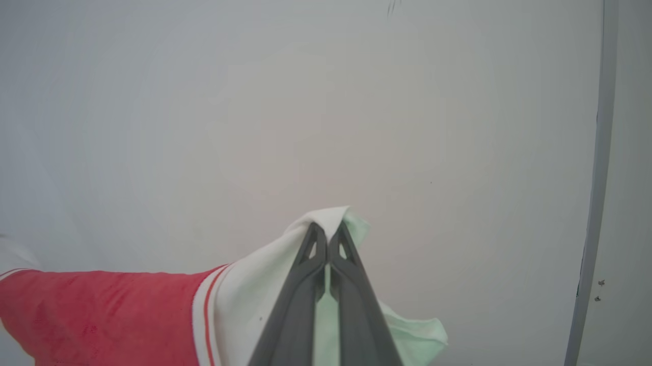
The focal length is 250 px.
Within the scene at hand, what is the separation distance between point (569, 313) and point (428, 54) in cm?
50.1

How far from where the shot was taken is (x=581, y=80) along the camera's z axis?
1.076 ft

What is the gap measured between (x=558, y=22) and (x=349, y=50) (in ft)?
0.916

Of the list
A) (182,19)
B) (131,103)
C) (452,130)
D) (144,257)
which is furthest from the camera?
(144,257)

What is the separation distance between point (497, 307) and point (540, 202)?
0.684 feet

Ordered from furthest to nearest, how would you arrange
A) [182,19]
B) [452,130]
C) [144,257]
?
[144,257], [182,19], [452,130]

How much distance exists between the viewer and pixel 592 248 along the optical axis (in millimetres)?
415

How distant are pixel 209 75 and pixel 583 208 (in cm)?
65.8

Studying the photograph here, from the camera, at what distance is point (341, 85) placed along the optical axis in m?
0.414

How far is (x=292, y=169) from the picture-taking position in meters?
0.480

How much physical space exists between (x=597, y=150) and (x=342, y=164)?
375mm

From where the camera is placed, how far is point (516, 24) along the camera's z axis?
33.2 cm

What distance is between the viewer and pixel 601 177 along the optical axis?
1.177 ft

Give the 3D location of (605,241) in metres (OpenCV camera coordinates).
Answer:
(0.478, 0.104, 0.413)

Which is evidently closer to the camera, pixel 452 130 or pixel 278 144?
pixel 452 130

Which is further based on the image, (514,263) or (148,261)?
(148,261)

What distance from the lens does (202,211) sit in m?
0.560

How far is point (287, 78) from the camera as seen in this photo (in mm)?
432

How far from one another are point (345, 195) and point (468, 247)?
0.231 meters

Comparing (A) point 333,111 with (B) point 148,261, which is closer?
(A) point 333,111

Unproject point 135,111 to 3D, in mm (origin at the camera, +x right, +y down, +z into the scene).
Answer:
(-405, -150, 529)

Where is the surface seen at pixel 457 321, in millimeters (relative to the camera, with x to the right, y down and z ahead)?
(253, 269, 482)

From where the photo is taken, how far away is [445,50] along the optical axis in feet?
1.199
